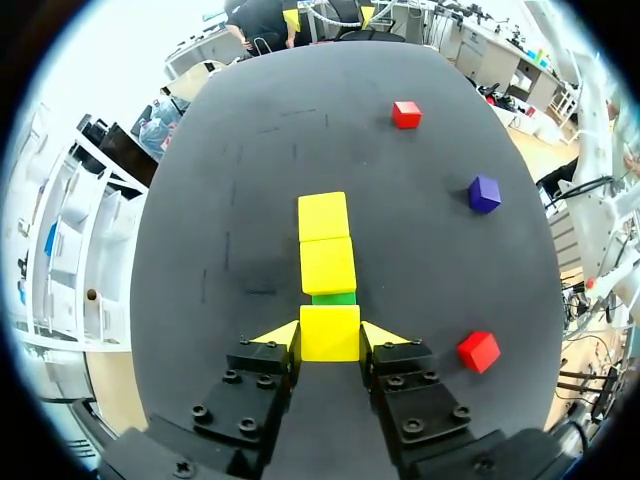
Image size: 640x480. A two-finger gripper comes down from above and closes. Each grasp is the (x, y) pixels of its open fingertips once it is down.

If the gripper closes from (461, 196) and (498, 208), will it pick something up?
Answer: Yes

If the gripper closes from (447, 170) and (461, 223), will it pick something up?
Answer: No

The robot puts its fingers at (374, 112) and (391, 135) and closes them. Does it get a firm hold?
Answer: No

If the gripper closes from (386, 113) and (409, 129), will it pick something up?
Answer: Yes

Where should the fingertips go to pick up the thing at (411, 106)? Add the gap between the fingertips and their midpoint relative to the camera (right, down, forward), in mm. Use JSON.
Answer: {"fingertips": [[386, 121], [425, 121]], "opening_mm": 63, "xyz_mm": [111, -177, 251]}

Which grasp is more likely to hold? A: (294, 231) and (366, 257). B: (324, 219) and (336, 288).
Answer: A

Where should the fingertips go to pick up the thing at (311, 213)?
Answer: [[294, 256], [366, 248]]

